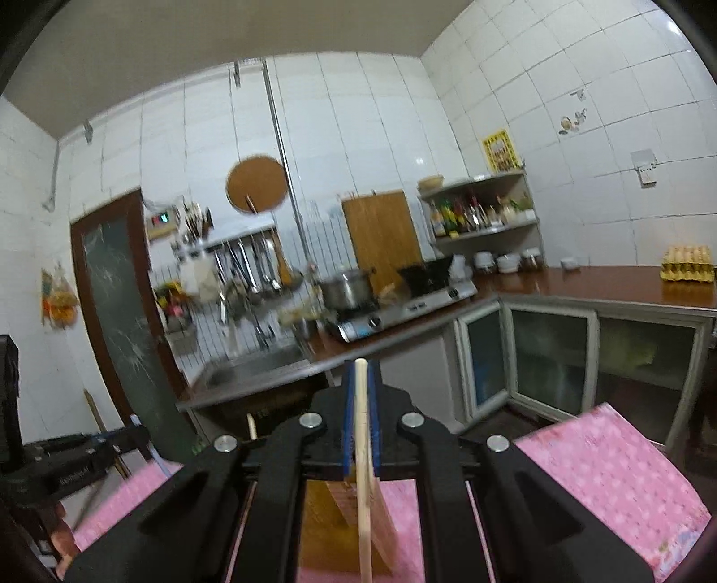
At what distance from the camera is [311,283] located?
5.027ft

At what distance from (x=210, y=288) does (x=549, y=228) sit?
1.95m

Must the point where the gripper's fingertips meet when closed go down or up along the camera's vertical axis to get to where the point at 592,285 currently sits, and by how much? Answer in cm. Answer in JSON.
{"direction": "up", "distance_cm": 7.7}

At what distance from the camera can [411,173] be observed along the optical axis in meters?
1.72

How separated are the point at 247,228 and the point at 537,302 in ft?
4.75

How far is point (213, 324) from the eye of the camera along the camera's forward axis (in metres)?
1.39

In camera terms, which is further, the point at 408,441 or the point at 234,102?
the point at 234,102

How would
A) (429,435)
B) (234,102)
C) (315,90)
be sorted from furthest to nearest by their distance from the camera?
(315,90)
(234,102)
(429,435)

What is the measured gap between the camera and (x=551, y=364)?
1.04 m

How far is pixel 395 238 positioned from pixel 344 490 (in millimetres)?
1542

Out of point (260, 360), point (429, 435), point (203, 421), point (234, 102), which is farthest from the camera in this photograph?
point (234, 102)

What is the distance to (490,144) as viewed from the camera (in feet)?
5.10

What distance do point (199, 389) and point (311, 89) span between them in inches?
74.25

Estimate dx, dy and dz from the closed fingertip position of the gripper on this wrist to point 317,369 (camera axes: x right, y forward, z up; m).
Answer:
(-0.153, 0.852, -0.236)

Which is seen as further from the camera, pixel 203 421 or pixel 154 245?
pixel 154 245

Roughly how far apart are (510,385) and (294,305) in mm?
1286

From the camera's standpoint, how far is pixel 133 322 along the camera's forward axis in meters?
1.24

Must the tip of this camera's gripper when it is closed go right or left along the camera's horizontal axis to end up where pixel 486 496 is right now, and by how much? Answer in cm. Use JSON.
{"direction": "right", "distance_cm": 3.0}

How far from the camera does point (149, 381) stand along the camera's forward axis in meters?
1.28

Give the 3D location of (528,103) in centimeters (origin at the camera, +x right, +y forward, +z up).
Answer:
(101.8, 112.5, 115.1)

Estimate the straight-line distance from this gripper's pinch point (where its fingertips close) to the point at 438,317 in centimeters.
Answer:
108.5

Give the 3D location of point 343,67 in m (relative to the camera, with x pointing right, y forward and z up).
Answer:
(-0.118, 1.533, 1.683)

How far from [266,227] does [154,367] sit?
1096mm

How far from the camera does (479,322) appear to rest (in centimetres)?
122.9

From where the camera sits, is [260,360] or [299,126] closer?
[260,360]

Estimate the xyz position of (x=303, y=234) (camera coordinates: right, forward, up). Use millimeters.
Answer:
(-314, 1501, 338)

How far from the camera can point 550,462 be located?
278mm
